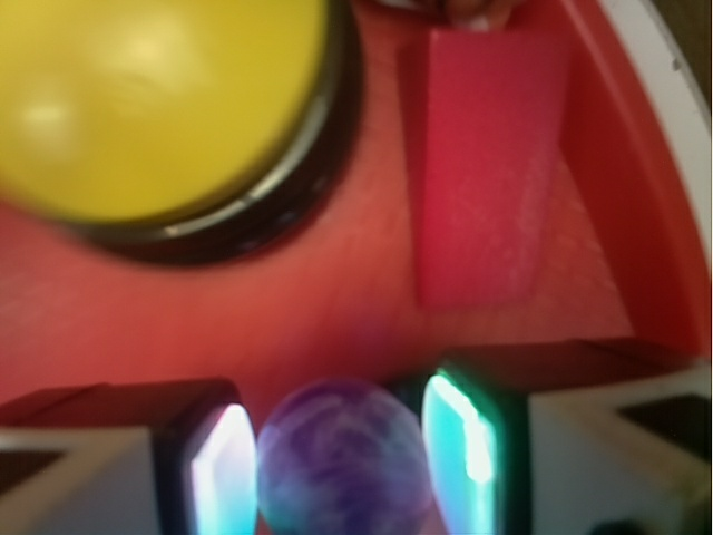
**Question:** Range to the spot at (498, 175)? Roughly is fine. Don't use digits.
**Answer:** Eight centimetres

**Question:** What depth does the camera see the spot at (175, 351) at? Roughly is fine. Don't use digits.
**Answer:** Nine centimetres

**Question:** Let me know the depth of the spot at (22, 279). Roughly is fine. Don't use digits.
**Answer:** Nine centimetres

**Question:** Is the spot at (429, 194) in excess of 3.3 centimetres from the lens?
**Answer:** Yep

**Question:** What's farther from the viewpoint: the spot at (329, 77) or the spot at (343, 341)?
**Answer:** The spot at (343, 341)

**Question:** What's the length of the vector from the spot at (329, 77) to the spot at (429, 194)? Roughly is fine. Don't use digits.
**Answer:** Three centimetres

